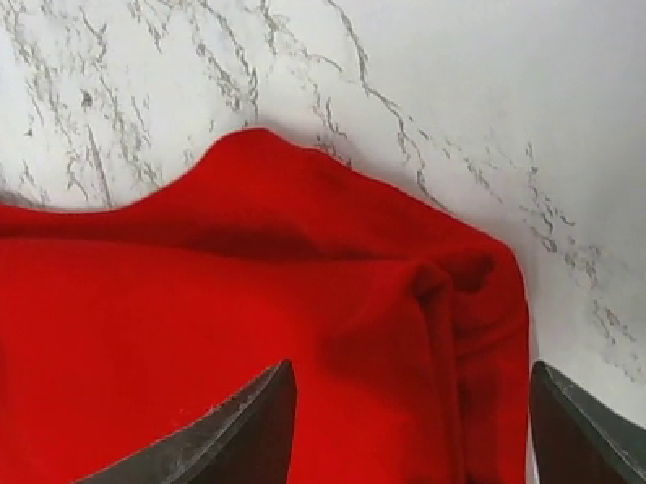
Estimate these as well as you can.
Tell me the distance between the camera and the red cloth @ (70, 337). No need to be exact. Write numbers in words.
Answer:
Two hundred thirty-five millimetres.
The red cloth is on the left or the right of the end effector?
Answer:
Left.
